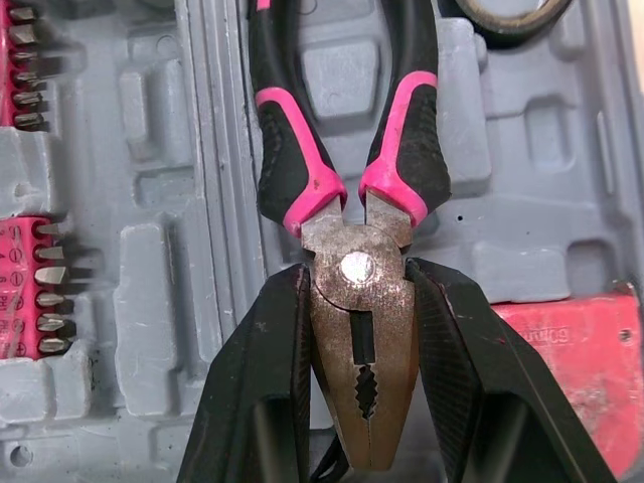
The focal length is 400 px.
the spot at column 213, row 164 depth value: 12 cm
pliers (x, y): column 356, row 342
